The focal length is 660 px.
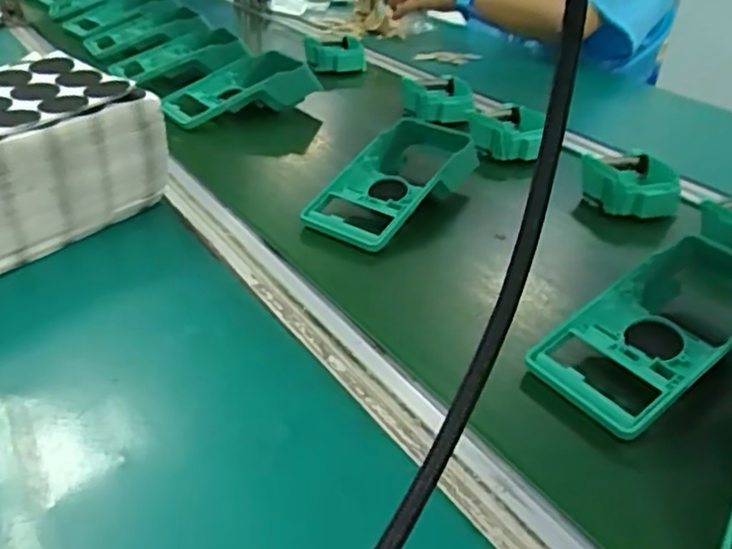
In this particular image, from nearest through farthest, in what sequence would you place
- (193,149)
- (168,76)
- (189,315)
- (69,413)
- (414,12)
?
(69,413) < (189,315) < (193,149) < (168,76) < (414,12)

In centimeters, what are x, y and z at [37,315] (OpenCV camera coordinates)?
(-22.0, 2.7, 43.9)

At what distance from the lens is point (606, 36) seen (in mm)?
1062

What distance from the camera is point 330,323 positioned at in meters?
0.444

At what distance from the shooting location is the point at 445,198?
60.3 centimetres

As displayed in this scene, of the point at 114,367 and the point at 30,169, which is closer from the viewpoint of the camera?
the point at 114,367

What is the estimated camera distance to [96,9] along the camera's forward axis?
1131 mm

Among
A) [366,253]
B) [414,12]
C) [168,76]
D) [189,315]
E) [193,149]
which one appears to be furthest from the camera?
[414,12]

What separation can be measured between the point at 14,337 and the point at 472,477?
0.298 m

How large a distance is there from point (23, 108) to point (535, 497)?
0.433 meters

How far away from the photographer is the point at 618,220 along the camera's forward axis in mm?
608

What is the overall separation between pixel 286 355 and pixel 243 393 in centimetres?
4.1

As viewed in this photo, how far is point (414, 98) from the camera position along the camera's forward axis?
30.66 inches

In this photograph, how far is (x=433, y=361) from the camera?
0.429 metres

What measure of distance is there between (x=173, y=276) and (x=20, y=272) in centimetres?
10.6

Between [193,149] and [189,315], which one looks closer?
[189,315]

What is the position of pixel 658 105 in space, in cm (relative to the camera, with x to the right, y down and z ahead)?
(45.7, -26.5, 103.7)

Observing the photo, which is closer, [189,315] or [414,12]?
[189,315]

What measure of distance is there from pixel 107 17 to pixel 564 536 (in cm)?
109.4

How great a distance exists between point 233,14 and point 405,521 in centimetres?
132.6

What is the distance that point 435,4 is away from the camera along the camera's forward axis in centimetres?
109.9

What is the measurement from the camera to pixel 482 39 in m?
1.229

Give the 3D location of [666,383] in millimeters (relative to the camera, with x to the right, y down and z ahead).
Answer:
(175, 64, 389)
